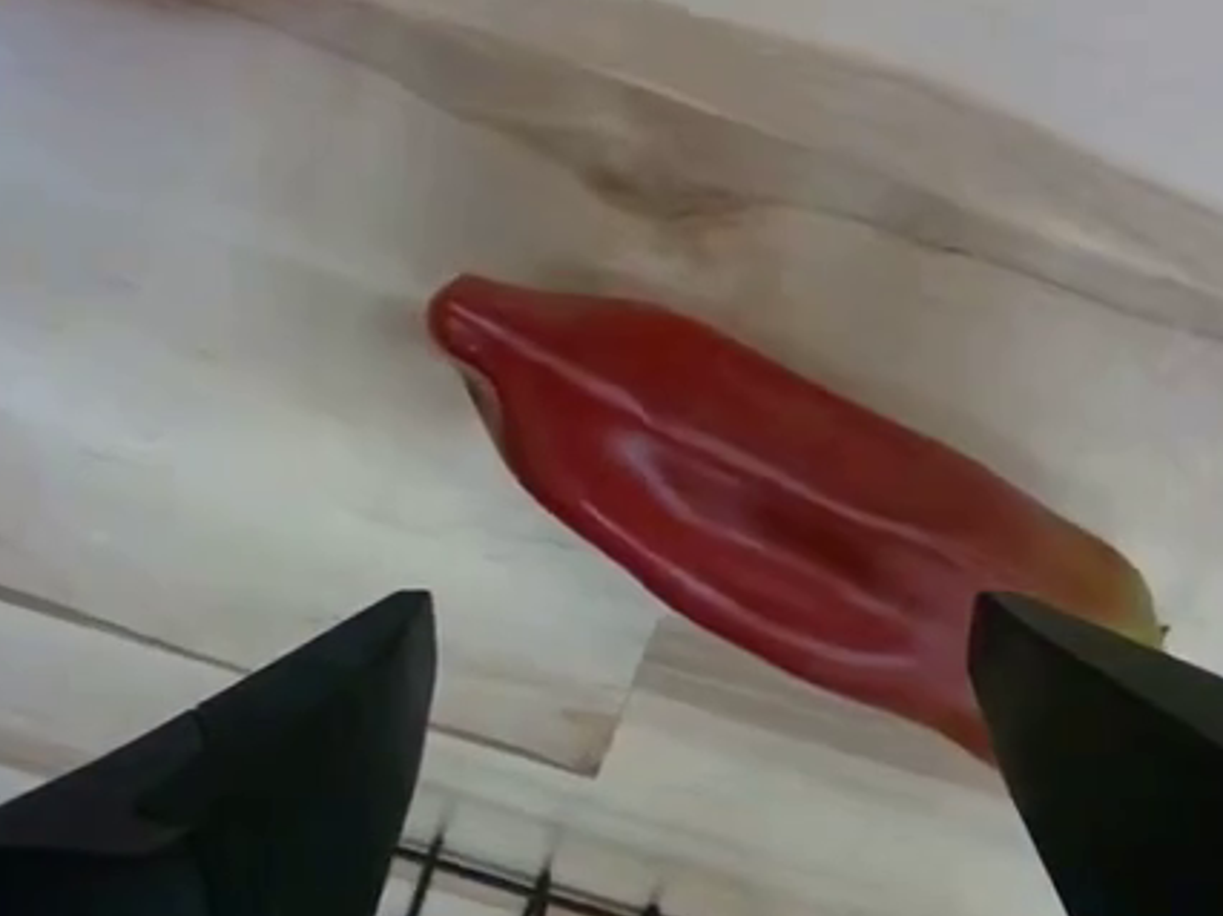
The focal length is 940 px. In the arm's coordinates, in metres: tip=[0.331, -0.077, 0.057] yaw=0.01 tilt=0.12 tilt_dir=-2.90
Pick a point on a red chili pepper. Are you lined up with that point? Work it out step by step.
Red chili pepper: at (805, 526)
Spot straight below the gripper: (733, 514)
Gap right in the picture ≈ 0.011 m
Gap up in the picture ≈ -0.002 m
Picture right, in the arm's axes = (cos(yaw), sin(yaw)) = (cos(0.01), sin(0.01)) = (1.000, 0.010)
Picture up, in the arm's axes = (-sin(yaw), cos(yaw)) = (-0.010, 1.000)
Move = gap right * picture right + gap up * picture up = 0.011 * (1.000, 0.010) + (-0.002) * (-0.010, 1.000) = (0.011, -0.002) m
Target = tip + move = (0.331, -0.077) + (0.011, -0.002) = (0.342, -0.079) m
Length of the move = sqrt(0.011^2 + (-0.002)^2) = 0.011 m
Lined up (within 0.02 m)? 0.011 < 0.02, so yes
